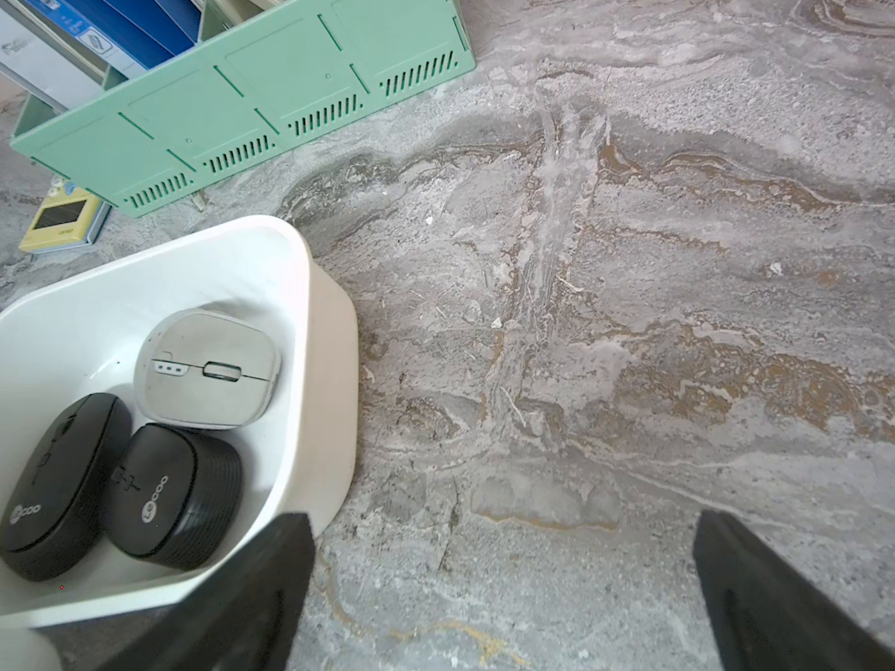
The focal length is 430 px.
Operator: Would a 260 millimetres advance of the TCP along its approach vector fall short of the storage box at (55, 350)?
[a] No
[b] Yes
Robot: a
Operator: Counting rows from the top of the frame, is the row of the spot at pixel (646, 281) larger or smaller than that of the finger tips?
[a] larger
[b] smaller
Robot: b
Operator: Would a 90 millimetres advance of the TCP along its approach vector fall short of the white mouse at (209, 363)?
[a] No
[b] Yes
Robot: b
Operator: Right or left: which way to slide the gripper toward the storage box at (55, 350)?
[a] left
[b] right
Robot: a
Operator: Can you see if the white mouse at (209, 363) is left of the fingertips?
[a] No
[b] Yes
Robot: b
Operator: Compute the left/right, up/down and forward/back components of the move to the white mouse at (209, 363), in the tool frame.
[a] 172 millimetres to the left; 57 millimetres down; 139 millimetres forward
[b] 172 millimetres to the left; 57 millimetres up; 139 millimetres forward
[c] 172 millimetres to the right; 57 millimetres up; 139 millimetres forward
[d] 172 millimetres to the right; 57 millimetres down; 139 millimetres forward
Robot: a
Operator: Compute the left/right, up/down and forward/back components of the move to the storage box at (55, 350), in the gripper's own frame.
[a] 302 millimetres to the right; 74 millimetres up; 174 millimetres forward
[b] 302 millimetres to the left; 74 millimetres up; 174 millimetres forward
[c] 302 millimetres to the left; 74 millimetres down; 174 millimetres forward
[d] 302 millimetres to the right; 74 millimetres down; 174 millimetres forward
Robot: c
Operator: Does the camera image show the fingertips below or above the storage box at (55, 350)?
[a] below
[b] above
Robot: a
